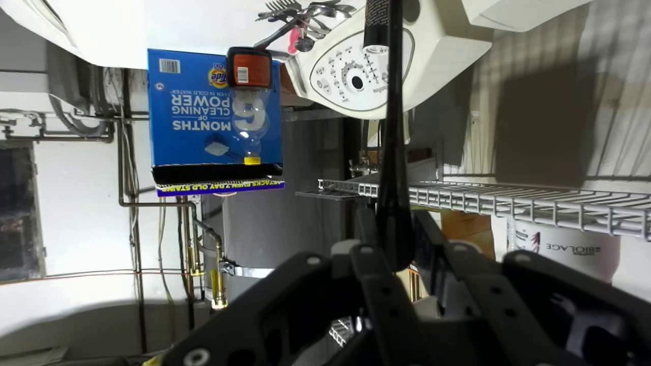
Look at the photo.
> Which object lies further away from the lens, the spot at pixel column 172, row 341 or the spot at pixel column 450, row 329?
That's the spot at pixel column 172, row 341.
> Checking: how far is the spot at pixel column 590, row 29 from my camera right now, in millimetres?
653 mm.
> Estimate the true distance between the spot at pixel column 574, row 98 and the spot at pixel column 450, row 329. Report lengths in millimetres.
Somewhere around 754 mm.
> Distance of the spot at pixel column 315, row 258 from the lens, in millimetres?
Close to 119 mm.
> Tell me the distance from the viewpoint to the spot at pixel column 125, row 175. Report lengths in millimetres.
Roughly 2188 mm.
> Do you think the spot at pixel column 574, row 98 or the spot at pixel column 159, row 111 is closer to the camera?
That would be the spot at pixel column 574, row 98.
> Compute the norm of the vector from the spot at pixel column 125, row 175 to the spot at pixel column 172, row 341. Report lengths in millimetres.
Looks like 1045 mm.
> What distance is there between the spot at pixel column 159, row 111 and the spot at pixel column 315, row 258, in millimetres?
I get 809 mm.
